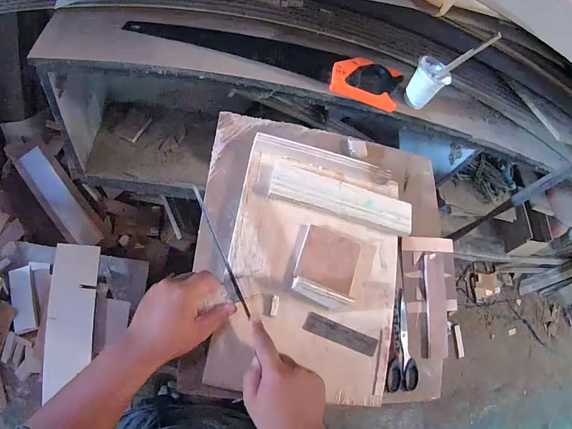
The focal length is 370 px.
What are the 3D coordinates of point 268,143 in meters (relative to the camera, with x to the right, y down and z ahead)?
(-0.025, -0.106, 0.539)

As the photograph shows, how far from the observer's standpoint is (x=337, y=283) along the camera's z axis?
48.7 cm

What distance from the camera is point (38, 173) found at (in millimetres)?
1200

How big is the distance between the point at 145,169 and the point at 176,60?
54.4 cm

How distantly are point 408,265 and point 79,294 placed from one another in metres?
0.687

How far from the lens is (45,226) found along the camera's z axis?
1.212 m

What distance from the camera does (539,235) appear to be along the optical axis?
1130 mm

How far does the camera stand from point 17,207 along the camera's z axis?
1.167 m

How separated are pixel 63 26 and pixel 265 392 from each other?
0.694 m

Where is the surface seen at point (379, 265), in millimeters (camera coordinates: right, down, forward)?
(139, 73, 520)

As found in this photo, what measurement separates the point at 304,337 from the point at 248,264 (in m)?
0.120

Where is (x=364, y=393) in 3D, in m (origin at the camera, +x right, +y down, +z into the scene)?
(0.111, 0.237, 0.440)

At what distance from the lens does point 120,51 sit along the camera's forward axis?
521 mm

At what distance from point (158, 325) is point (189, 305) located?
4.1cm

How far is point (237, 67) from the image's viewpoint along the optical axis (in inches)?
22.69

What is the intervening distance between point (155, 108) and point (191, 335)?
78.4 cm

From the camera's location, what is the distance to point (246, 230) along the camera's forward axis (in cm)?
48.4

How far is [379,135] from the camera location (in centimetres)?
109.9
